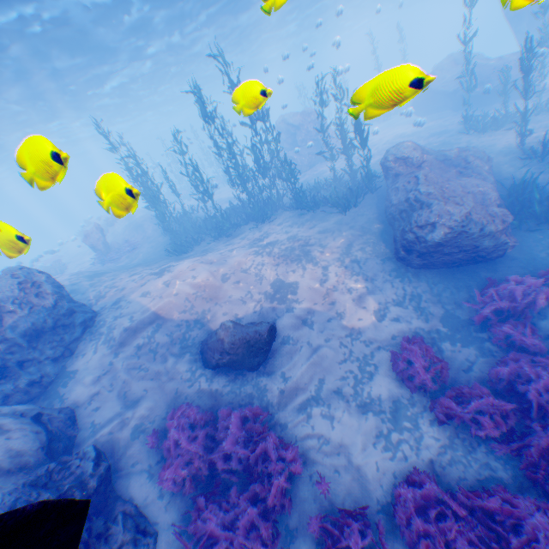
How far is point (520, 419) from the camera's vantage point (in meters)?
5.87

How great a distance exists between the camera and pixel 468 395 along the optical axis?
21.6ft

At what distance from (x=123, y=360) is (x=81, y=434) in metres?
2.07

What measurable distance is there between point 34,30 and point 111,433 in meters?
19.9

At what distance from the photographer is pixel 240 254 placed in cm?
1166

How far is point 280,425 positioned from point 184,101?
185 ft

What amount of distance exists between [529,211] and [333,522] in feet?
37.1

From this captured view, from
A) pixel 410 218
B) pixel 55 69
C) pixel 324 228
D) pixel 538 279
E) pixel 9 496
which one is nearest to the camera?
pixel 9 496

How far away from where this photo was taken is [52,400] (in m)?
7.96

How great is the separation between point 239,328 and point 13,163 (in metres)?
52.4

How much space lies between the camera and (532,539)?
4.02 m

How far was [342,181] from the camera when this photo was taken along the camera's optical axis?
1698 cm

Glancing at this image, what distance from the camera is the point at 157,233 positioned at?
797 inches

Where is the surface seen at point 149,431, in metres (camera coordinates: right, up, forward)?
(-3.27, -4.12, 7.18)

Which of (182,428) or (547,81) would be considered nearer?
(182,428)

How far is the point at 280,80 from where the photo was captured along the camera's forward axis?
62.3ft

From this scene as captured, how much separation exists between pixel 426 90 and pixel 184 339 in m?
26.5

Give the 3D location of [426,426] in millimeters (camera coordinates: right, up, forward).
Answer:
(3462, -3462, 6242)

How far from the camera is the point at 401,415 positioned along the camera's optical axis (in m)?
6.53

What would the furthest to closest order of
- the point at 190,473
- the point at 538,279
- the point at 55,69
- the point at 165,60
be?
the point at 165,60 → the point at 55,69 → the point at 538,279 → the point at 190,473

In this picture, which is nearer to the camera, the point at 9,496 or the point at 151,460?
the point at 9,496

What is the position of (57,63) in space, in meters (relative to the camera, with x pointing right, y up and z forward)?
(-14.47, 14.07, 18.34)

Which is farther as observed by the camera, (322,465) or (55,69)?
(55,69)
